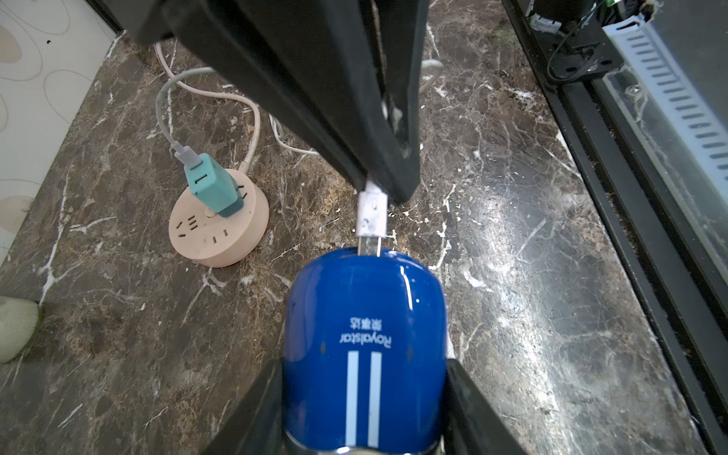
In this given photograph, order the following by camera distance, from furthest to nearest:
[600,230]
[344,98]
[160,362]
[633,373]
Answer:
[160,362] > [600,230] > [633,373] > [344,98]

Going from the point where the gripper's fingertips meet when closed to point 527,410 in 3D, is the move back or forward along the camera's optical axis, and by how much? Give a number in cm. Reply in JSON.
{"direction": "forward", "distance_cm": 9.3}

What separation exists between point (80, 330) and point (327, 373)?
36.5 centimetres

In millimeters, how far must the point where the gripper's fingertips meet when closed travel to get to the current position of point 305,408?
24

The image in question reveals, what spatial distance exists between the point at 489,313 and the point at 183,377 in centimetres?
28.5

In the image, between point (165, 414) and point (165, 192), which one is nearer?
point (165, 414)

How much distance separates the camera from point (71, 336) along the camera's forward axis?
0.912 feet

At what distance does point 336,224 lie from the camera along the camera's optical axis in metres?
0.273

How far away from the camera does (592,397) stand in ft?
0.607

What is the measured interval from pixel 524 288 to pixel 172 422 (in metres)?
0.329

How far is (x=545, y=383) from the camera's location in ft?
0.631

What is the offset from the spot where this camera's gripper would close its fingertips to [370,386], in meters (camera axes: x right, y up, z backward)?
(0.003, 0.006, 0.019)

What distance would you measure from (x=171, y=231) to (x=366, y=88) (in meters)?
0.292

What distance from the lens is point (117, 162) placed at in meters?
0.374

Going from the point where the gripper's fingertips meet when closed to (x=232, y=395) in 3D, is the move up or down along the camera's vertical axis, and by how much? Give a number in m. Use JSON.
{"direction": "down", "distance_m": 0.091}

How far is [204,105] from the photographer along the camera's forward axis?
386 mm

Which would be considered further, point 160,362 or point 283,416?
point 160,362

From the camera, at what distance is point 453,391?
0.076m

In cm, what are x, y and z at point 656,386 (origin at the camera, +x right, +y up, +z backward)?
(21.0, -10.7, -18.2)

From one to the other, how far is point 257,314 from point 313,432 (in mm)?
196

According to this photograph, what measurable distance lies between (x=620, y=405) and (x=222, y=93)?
0.535 meters

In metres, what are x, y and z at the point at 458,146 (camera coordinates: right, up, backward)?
(0.107, 0.083, -0.282)

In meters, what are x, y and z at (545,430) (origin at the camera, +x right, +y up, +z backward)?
(0.132, -0.137, -0.183)

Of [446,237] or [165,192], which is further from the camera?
[165,192]

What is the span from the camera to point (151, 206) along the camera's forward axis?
0.329 m

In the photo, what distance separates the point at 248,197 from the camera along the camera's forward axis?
270mm

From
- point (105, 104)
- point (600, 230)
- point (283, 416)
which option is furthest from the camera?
point (105, 104)
